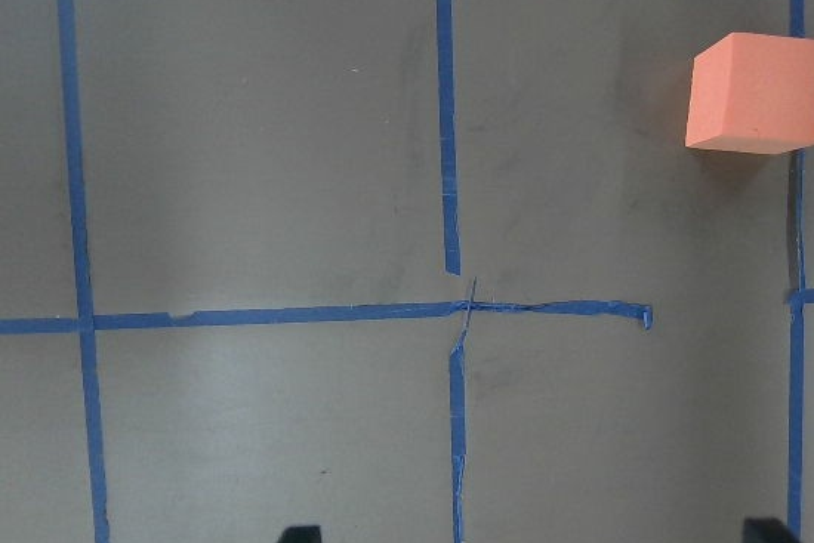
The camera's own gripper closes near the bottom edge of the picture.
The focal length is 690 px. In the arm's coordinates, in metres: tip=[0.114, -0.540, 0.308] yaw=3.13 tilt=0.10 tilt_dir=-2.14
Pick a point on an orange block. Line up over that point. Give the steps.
Orange block: pixel (758, 85)
Going straight down, the gripper lands at: (474, 369)
Offset right in the picture ≈ 0.164 m
Offset up in the picture ≈ 0.169 m
Picture right, in the arm's axes = (cos(yaw), sin(yaw)) = (cos(3.13), sin(3.13)) = (-1.000, 0.012)
Picture up, in the arm's axes = (-sin(yaw), cos(yaw)) = (-0.012, -1.000)
Move = offset right × picture right + offset up × picture up = 0.164 × (-1.000, 0.012) + 0.169 × (-0.012, -1.000) = (-0.166, -0.167) m
Target = tip + move = (0.114, -0.540) + (-0.166, -0.167) = (-0.052, -0.707) m
Distance to move = √((-0.166)² + (-0.167)²) = 0.235 m
Lined up already (within 0.02 m)? 0.235 ≥ 0.02, so no
